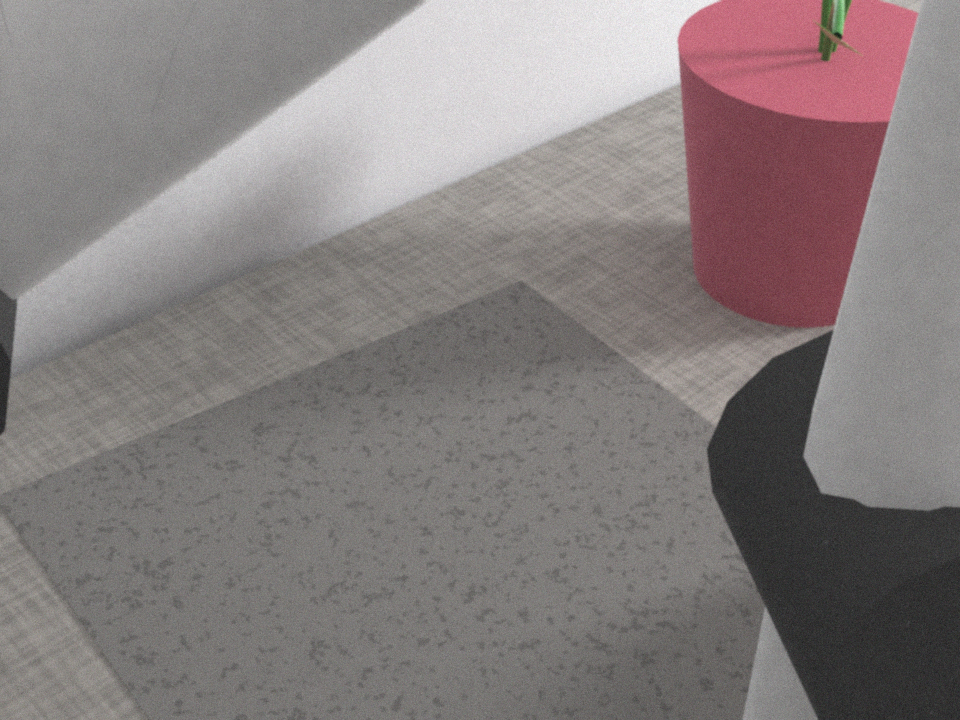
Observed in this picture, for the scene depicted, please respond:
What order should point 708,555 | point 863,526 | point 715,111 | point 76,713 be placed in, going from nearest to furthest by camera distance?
point 863,526 → point 76,713 → point 708,555 → point 715,111

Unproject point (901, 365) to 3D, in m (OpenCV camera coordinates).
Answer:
(0.084, 0.001, 0.292)

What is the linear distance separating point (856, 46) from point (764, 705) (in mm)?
374

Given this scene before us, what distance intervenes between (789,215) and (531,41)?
0.689ft

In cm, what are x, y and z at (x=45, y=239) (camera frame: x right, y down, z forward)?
(-7.6, -2.1, 25.6)

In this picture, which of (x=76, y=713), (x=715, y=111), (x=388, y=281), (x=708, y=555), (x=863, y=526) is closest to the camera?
(x=863, y=526)

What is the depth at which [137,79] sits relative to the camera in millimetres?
235

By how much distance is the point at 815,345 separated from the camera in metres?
0.35

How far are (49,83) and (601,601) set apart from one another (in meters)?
0.35

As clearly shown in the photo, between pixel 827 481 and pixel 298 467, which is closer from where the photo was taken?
pixel 827 481

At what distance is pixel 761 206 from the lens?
2.104 ft

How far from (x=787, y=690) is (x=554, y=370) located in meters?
0.31

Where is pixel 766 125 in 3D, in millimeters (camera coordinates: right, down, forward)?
(119, -97, 611)

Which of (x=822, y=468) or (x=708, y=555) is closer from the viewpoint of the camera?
(x=822, y=468)

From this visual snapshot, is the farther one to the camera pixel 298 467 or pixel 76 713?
pixel 298 467

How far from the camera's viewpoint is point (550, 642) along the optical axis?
20.80 inches

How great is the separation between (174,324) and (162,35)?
45.7 cm

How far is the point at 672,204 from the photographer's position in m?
0.77

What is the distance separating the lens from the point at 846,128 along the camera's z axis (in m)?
0.60

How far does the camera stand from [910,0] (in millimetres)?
982

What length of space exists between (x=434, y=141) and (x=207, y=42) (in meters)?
0.54

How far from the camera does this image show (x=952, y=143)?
26.5 cm

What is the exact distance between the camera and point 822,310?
67.7 cm
